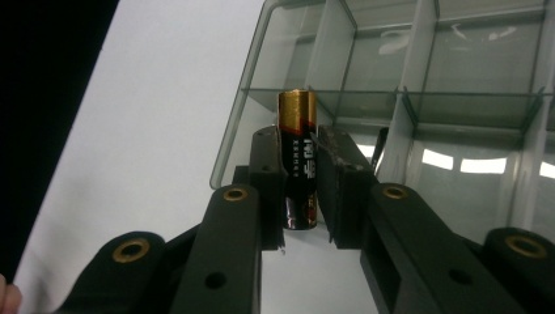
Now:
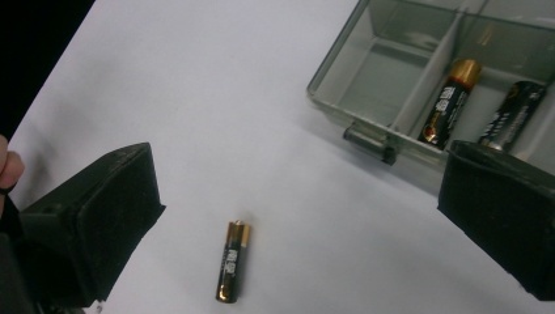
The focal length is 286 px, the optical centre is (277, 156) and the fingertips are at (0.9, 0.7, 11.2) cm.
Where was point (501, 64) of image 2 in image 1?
[369, 115]
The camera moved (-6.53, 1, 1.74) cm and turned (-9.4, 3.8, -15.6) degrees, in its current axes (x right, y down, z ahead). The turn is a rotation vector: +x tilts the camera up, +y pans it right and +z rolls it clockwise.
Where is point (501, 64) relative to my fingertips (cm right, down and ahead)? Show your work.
Match in image 1: (369, 115)
Lens distortion: small
Corrected for the turn = (369, 115) rotated by (9.4, -3.8, 15.6) degrees = (365, 92)
Shift in x = 365 - 501 = -136 px
Pixels from centre = 365 - 277 = 88 px
Depth = (focal length * move right - pixels from centre * move ahead) / shift = (286 * (-6.53) - 88 * 1.74) / (-136) = (-1867.58 - 153.12) / (-136) = -2020.7 / (-136) = 14.9 cm
Right of the camera ≈ 11.9 cm
Down from the camera ≈ -4.9 cm
Offset = (right, down, depth) - fingertips = (11.9, -4.9, 14.9) - (0.9, 0.7, 11.2) = (11.0, -5.6, 3.7) cm
Is that point where the fingertips would close? no
